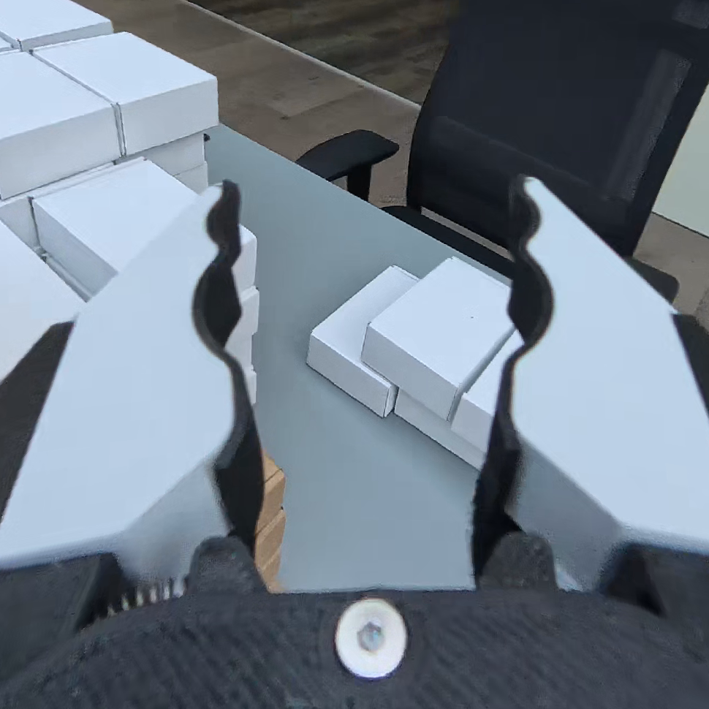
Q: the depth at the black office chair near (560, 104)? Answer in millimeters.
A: Roughly 942 mm from the viewpoint.
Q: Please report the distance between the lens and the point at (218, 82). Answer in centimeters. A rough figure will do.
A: 269 cm, roughly.
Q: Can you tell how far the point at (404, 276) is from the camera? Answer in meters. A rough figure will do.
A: The camera is 0.70 m from the point at (404, 276).
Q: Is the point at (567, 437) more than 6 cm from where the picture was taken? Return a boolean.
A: True
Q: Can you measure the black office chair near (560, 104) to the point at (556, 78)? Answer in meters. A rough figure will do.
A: About 0.05 m apart.
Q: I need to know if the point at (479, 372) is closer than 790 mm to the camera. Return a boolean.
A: True
